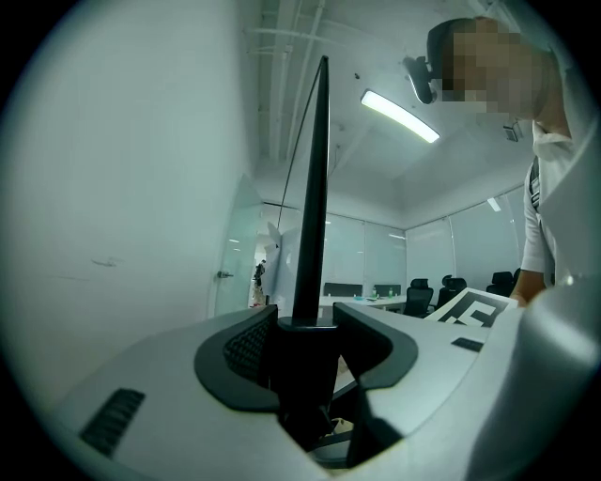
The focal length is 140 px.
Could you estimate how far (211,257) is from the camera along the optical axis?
51.76 inches

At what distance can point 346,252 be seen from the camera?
266.6 centimetres

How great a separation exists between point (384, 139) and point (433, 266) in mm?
2597

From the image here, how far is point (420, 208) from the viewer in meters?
2.593

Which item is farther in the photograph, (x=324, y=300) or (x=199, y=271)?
(x=324, y=300)

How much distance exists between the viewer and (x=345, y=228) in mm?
2771

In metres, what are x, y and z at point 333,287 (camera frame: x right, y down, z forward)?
(0.563, 0.881, 2.437)

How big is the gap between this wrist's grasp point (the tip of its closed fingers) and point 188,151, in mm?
1171

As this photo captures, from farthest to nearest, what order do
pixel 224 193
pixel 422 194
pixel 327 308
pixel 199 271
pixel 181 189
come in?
pixel 422 194 > pixel 327 308 > pixel 224 193 > pixel 199 271 > pixel 181 189

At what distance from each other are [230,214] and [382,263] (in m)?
2.919

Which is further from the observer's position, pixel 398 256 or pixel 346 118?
pixel 398 256

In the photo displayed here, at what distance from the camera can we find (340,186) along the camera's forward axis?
2.886 metres

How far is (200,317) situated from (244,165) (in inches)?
78.04

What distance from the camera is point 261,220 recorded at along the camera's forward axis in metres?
2.561

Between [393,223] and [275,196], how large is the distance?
2688mm

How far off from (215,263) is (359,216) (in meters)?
2.684

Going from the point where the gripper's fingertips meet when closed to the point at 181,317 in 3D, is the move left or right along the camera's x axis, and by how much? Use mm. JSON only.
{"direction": "left", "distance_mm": 960}

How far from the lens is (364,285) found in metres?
2.566

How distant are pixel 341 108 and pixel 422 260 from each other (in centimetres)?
322.0

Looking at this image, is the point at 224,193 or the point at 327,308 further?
the point at 327,308

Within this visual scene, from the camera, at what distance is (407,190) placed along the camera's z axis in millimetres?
2938

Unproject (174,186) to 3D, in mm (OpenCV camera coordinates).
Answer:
(-803, -323, 680)

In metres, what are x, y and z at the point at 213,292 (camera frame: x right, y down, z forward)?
(-0.987, 0.609, 1.371)

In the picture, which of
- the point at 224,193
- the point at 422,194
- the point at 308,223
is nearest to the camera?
the point at 308,223

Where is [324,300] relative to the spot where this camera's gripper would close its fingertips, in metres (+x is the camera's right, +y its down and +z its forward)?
(0.350, 0.961, 2.076)

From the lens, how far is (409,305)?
6.322ft

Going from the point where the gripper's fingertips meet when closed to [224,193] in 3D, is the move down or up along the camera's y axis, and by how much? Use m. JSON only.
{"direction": "up", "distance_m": 0.547}
